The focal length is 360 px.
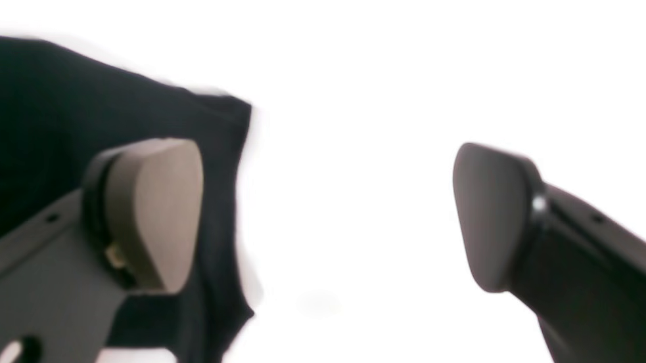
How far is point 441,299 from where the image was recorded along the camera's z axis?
0.225m

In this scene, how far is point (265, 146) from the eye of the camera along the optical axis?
229mm

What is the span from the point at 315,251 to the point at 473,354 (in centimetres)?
11.8

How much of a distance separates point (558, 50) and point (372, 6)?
0.124 metres

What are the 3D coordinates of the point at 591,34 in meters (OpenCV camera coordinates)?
(0.176, -0.096, 0.234)

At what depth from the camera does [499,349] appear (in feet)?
0.731

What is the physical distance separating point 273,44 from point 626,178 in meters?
0.242

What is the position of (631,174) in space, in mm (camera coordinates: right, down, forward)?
(197, -4, 228)

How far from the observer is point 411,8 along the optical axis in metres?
0.235

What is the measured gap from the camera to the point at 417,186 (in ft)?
0.746

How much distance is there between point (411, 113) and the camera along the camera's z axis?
0.230 m

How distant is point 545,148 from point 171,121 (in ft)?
0.768

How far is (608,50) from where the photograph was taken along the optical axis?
0.766ft

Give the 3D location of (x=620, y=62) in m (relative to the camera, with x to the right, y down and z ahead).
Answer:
(0.194, -0.078, 0.233)

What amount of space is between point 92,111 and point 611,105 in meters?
0.306

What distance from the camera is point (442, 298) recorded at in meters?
0.225

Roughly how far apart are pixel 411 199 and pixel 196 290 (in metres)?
0.146

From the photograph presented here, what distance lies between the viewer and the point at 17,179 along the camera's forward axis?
176 millimetres
